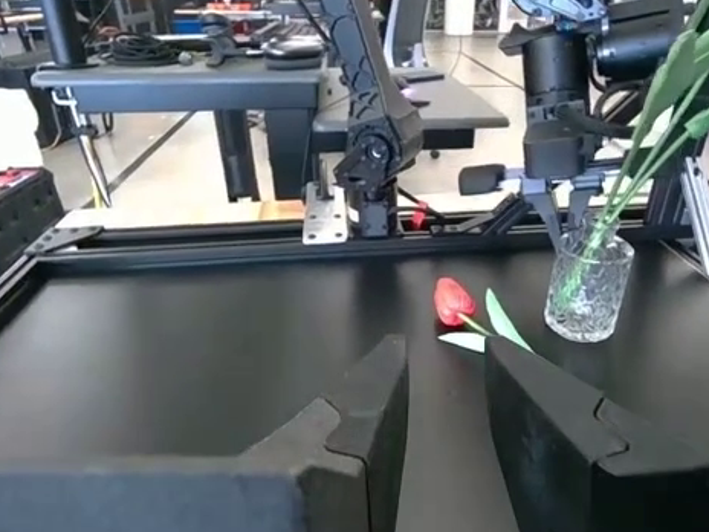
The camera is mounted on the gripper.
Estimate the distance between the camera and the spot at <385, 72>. around 511 millimeters
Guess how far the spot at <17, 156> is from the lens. around 2588 millimeters
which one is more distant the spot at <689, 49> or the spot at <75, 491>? the spot at <689, 49>
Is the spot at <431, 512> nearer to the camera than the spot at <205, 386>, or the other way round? the spot at <431, 512>
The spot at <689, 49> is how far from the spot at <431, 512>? around 334 millimeters
